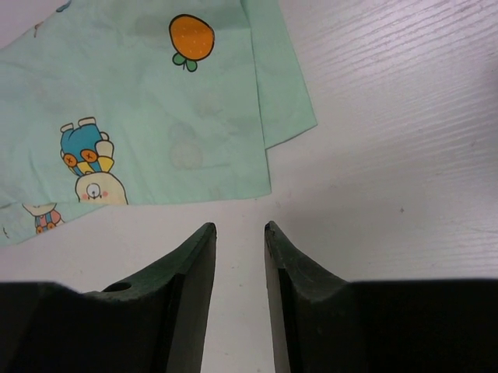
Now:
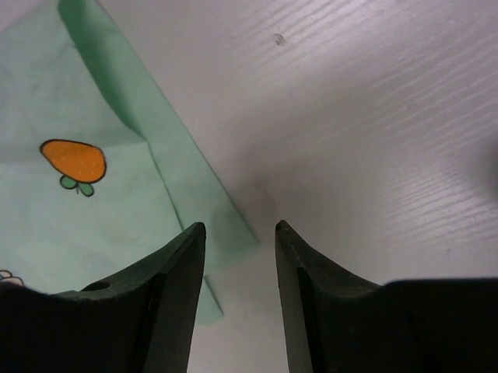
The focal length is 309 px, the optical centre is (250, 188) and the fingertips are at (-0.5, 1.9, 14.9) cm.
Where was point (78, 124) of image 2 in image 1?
[207, 1]
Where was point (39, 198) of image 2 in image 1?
[152, 70]
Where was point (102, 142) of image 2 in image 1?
[217, 23]
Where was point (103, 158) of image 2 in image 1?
[213, 40]
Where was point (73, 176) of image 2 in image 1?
[184, 53]
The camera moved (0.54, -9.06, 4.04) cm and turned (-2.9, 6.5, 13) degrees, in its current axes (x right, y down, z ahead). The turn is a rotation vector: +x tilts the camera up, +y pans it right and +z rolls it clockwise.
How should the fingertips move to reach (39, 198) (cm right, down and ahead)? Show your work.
In image 1: (152, 70)
Lens distortion: small
With the camera's turn undone = (152, 70) rotated by (2.9, -6.5, -13) degrees = (82, 77)
Disparity in y = 77 - 198 = -121 px
Pixels from centre = 77 - 188 = -111 px
Depth = (focal length × move down - pixels from centre × move ahead) / disparity = (309 × (-9.06) - (-111) × 4.04) / (-121) = (-2799.54 - (-448.44)) / (-121) = -2351.1 / (-121) = 19.4 cm
Right of the camera ≈ -13.5 cm
Down from the camera ≈ 0.6 cm
From the fingertips = (right, down, depth) - fingertips = (-13.5, 0.6, 19.4) - (-0.5, 1.9, 14.9) = (-13.0, -1.3, 4.5) cm
If I closed now, would that point be between the fingertips? no
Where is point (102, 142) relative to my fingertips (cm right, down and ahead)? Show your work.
In image 1: (217, 23)
Lens distortion: small
With the camera's turn undone = (217, 23) rotated by (2.9, -6.5, -13) degrees = (139, 14)
Disparity in y = 14 - 142 = -128 px
Pixels from centre = 14 - 188 = -174 px
Depth = (focal length × move down - pixels from centre × move ahead) / disparity = (309 × (-9.06) - (-174) × 4.04) / (-128) = (-2799.54 - (-702.96)) / (-128) = -2096.58 / (-128) = 16.4 cm
Right of the camera = (x - centre x) × depth / focal length = (102 - 250) × 16.4 / 309 = -7.9 cm
Down from the camera = (y - centre y) × depth / focal length = (142 - 188) × 16.4 / 309 = -2.4 cm
From the fingertips = (right, down, depth) - fingertips = (-7.9, -2.4, 16.4) - (-0.5, 1.9, 14.9) = (-7.4, -4.3, 1.5) cm
If I closed now, would that point be between the fingertips? no
